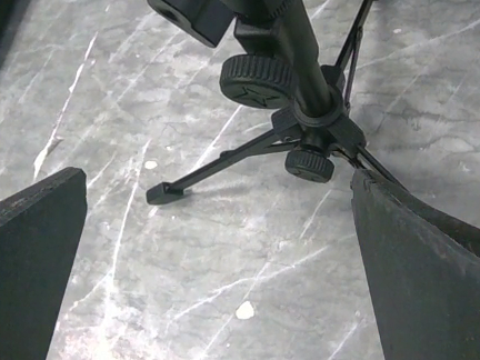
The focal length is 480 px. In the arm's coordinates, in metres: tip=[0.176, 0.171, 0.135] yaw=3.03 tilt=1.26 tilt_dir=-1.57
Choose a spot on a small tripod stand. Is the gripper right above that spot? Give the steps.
Small tripod stand: at (312, 139)
Going straight down, the gripper lands at: (302, 233)
Error right in the image ≈ 0.020 m
Error up in the image ≈ 0.032 m
Image right, in the arm's axes = (cos(yaw), sin(yaw)) = (cos(3.03), sin(3.03)) = (-0.994, 0.111)
Image up, in the arm's axes = (-sin(yaw), cos(yaw)) = (-0.111, -0.994)
Move = error right × image right + error up × image up = 0.020 × (-0.994, 0.111) + 0.032 × (-0.111, -0.994) = (-0.023, -0.030) m
New position = tip + move = (0.176, 0.171) + (-0.023, -0.030) = (0.153, 0.141) m
Length of the move = √((-0.023)² + (-0.030)²) = 0.038 m
Lined up (within 0.02 m)? 0.038 ≥ 0.02, so no
